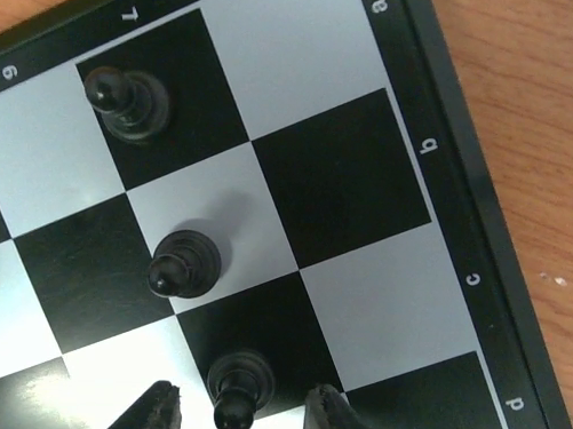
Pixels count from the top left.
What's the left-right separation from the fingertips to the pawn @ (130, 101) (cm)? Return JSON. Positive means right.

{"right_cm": -2.3}

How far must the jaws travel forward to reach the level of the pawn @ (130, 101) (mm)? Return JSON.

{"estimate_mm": 20}

